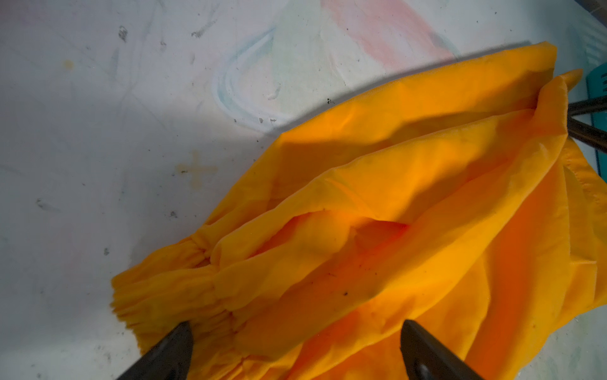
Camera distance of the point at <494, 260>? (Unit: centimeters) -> 18.6 cm.
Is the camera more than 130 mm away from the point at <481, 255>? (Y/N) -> Y.
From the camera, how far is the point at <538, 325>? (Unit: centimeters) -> 16.7 cm.
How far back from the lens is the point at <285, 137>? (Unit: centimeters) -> 15.1 cm.
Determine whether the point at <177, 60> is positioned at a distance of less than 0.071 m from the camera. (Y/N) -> N.
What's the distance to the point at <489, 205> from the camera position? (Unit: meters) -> 0.157 m.
